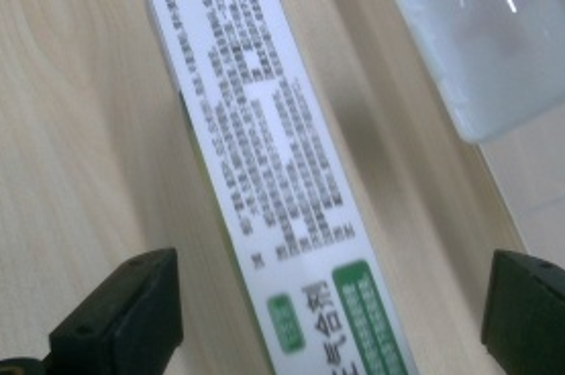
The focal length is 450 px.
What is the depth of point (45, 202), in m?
0.18
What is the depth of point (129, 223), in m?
0.18
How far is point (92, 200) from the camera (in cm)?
17.9
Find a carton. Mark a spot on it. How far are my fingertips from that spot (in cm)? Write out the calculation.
Where the fingertips would meet: at (325, 270), depth ≈ 11.2 cm
Carton: at (298, 245), depth ≈ 8.6 cm
Ahead = object depth − fingertip depth = 8.6 − 11.2 = -2.6 cm
Right of the fingertips ≈ -0.7 cm
Down from the fingertips ≈ -0.6 cm
Straight-line distance = √(ahead² + right² + down²) = √((-2.6)² + (-0.7)² + (-0.6)²) = 2.8 cm
